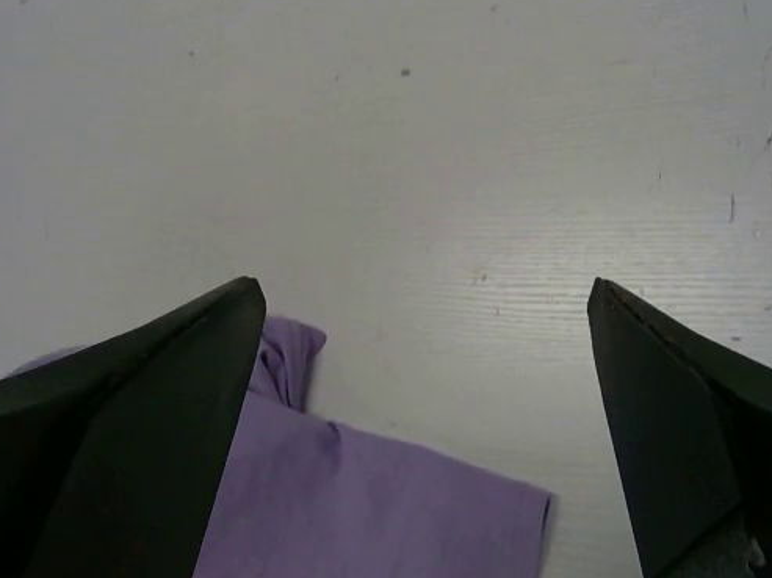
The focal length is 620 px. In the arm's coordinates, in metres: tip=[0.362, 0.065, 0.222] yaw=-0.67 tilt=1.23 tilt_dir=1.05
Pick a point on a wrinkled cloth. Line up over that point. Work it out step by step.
Wrinkled cloth: pixel (328, 506)
Spot straight below the gripper: (580, 367)
Error right in the picture ≈ -0.151 m
Error up in the picture ≈ -0.076 m
Picture right, in the arm's axes = (cos(yaw), sin(yaw)) = (cos(-0.67), sin(-0.67)) = (0.784, -0.621)
Picture up, in the arm's axes = (-sin(yaw), cos(yaw)) = (0.621, 0.784)
Move = error right · picture right + error up · picture up = -0.151 · (0.784, -0.621) + (-0.076) · (0.621, 0.784) = (-0.166, 0.034) m
New position = tip + move = (0.362, 0.065) + (-0.166, 0.034) = (0.196, 0.099) m
Length of the move = √((-0.166)² + 0.034²) = 0.169 m
Already lined up (within 0.02 m)? 0.169 ≥ 0.02, so no
